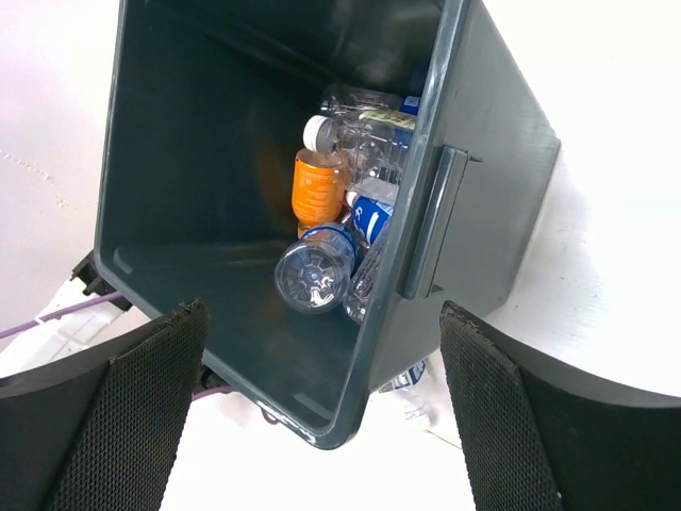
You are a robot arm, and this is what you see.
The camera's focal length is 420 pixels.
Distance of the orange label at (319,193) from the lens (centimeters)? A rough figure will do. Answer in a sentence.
The orange label at (319,193) lies at roughly 49 cm from the camera.

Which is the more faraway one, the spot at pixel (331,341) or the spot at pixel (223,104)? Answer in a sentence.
Checking the spot at pixel (331,341) against the spot at pixel (223,104), the farther from the camera turns out to be the spot at pixel (223,104).

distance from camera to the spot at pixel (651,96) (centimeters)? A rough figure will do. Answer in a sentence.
The spot at pixel (651,96) appears at a camera distance of 40 cm.

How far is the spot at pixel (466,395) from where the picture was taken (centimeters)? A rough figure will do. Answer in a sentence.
In this image, the depth of the spot at pixel (466,395) is roughly 12 cm.

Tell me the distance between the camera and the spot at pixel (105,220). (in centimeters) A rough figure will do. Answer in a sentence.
Looking through the camera, the spot at pixel (105,220) is about 38 cm away.

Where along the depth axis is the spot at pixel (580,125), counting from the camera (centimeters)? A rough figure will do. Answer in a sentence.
In this image, the depth of the spot at pixel (580,125) is roughly 44 cm.

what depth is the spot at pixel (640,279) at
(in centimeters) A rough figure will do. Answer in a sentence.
The camera sees the spot at pixel (640,279) at a depth of 41 cm.

